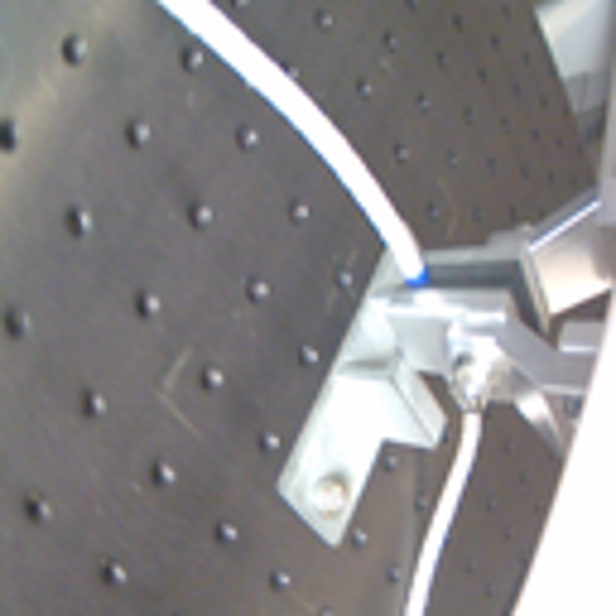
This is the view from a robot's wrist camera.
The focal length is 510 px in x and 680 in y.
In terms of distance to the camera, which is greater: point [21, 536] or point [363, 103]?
point [363, 103]

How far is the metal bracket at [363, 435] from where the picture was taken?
17.7 centimetres

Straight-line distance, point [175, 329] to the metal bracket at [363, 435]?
7.5 centimetres

